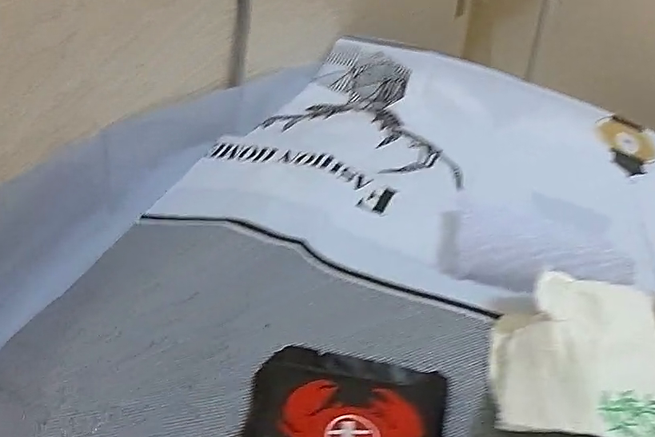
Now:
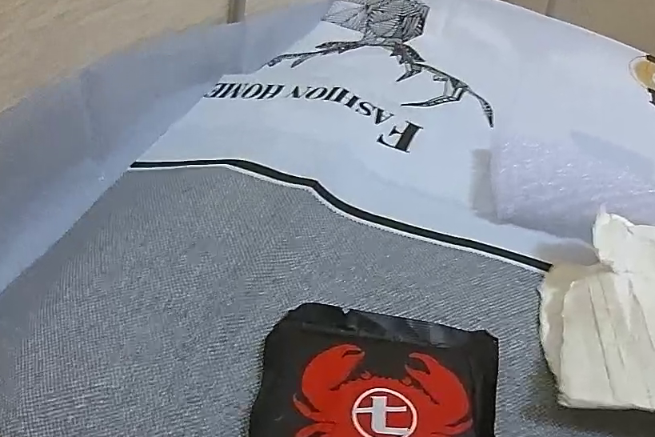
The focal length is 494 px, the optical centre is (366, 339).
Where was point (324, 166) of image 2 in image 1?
[310, 226]
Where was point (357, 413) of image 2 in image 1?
[329, 434]
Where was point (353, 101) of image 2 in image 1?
[337, 167]
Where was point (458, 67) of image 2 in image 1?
[434, 132]
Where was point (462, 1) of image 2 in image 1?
[441, 65]
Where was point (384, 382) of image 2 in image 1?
[352, 411]
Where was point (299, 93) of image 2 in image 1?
[290, 158]
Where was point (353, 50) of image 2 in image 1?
[338, 115]
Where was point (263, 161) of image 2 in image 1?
[256, 220]
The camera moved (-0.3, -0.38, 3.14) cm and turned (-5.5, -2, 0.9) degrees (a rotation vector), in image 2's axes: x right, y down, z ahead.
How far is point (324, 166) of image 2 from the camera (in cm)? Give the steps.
In image 1: (310, 226)
Lens distortion: too large to triangulate
Estimated depth ~ 19.9 cm
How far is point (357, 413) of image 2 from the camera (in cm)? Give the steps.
In image 1: (329, 434)
Lens distortion: small
Corrected for the turn = (329, 434) rotated by (5.5, 2, -0.9) degrees = (348, 386)
Parallax in y = 386 - 413 = -27 px
Pixels from centre = 386 - 339 = 47 px
Depth = (focal length * move down - pixels from centre * move ahead) / parallax = (494 * (-0.38) - 47 * 3.14) / (-27) = (-187.72 - 147.58) / (-27) = -335.3 / (-27) = 12.4 cm
